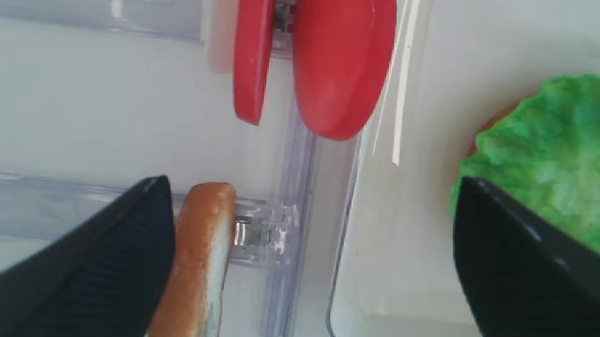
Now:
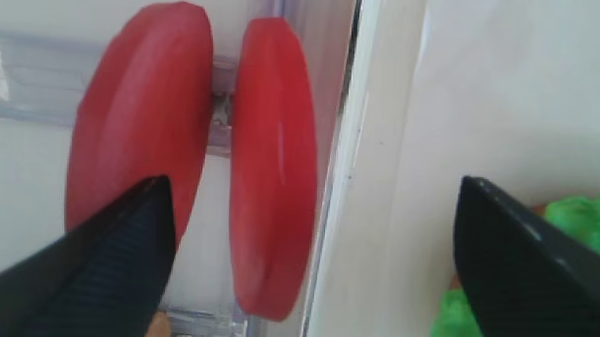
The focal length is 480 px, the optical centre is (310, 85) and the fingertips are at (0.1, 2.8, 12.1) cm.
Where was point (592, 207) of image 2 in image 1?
[575, 83]
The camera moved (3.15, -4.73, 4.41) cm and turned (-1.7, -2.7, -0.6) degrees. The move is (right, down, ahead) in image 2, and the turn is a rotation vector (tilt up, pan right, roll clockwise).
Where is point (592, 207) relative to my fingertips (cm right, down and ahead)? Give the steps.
In image 1: (575, 83)
Lens distortion: small
Corrected for the turn = (575, 83) rotated by (1.7, 2.7, 0.6) degrees = (606, 71)
Parallax in y = 71 - 207 = -136 px
Pixels from centre = 71 - 85 = -14 px
Depth = (focal length * move down - pixels from centre * move ahead) / parallax = (480 * (-4.73) - (-14) * 4.41) / (-136) = (-2270.4 - (-61.74)) / (-136) = -2208.66 / (-136) = 16.2 cm
Right of the camera = (x - centre x) * depth / focal length = (592 - 310) * 16.2 / 480 = 9.5 cm
Down from the camera = (y - centre y) * depth / focal length = (207 - 85) * 16.2 / 480 = 4.1 cm
From the fingertips = (right, down, depth) - fingertips = (9.5, 4.1, 16.2) - (0.1, 2.8, 12.1) = (9.4, 1.3, 4.1) cm
Between the fingers? no
